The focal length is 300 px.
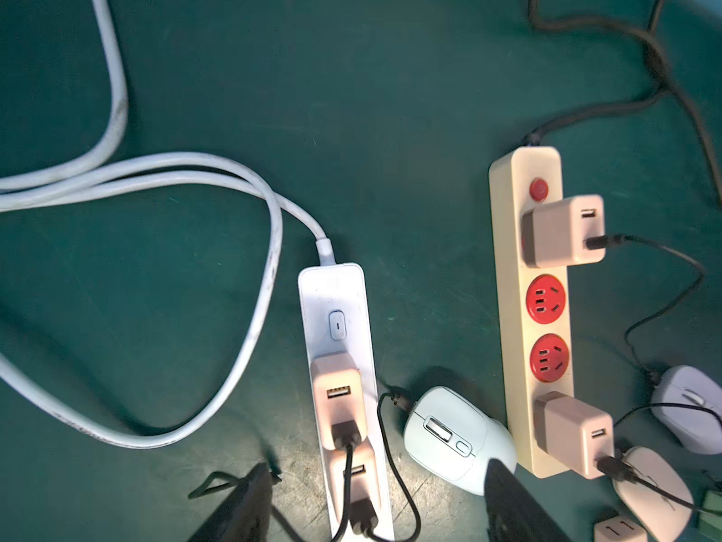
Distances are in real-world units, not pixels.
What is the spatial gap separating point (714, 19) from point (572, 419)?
0.40m

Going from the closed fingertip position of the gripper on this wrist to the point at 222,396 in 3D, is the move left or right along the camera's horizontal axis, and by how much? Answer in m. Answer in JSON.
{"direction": "left", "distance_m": 0.097}

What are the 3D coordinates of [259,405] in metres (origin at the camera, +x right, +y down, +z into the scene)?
(-0.072, 0.091, 0.216)

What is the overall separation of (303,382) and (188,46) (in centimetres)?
22.4

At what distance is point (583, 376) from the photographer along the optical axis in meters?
0.27

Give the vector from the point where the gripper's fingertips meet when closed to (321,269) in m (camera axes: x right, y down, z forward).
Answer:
(-0.030, -0.057, 0.108)

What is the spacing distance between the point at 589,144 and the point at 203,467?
39.8cm

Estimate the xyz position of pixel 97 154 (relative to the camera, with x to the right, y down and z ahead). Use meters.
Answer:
(-0.157, -0.065, 0.196)

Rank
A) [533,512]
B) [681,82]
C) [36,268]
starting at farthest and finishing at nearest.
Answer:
[681,82], [36,268], [533,512]

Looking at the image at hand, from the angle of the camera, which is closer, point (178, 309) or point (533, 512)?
point (533, 512)

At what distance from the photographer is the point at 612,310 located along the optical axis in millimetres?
273

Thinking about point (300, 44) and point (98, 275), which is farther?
point (300, 44)

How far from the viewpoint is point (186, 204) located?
0.21 m

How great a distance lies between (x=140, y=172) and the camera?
0.679 ft

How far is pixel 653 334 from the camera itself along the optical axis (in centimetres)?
28.3

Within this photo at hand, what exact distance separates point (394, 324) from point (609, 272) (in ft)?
0.71

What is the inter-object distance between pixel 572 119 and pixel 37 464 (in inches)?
18.12

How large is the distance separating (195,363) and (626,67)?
43.2cm

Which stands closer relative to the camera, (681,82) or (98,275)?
(98,275)

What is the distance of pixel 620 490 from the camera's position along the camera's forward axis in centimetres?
25.6

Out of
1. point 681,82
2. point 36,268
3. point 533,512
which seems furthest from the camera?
point 681,82

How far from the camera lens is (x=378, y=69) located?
0.24m

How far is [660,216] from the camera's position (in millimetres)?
285

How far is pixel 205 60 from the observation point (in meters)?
0.22

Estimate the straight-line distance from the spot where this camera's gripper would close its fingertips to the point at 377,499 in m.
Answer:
0.09

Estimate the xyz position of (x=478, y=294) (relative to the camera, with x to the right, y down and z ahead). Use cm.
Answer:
(9.9, 2.0, 24.8)

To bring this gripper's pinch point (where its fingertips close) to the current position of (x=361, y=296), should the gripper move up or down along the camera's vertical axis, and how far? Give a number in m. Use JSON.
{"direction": "up", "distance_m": 0.041}
